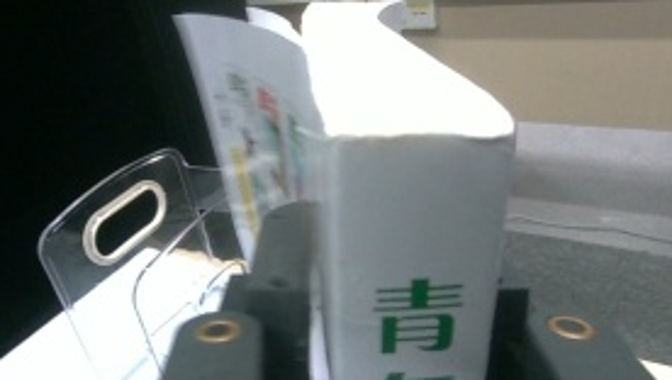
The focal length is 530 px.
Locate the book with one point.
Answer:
(410, 196)

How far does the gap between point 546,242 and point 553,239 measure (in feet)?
0.077

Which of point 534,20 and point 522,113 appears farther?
point 522,113

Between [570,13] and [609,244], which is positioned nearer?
[570,13]

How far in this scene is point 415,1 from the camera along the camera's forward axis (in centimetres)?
145.0

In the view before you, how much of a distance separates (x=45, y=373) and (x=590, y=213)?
1.599 metres

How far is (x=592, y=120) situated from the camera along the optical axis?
140.5cm

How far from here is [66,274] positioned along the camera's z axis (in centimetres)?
34.6

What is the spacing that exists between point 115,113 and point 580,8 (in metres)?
1.194

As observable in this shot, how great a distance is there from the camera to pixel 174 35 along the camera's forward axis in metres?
1.393

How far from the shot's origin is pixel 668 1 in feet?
3.915

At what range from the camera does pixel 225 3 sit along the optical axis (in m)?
1.319

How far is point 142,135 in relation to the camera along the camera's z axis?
4.921ft

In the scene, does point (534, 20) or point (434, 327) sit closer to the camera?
point (434, 327)

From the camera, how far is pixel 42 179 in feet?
4.132

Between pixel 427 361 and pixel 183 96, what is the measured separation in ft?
4.830

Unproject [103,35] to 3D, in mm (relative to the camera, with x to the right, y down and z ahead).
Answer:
(-593, -394, 1339)

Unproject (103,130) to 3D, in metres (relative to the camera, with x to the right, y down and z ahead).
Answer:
(-0.617, -0.158, 1.387)
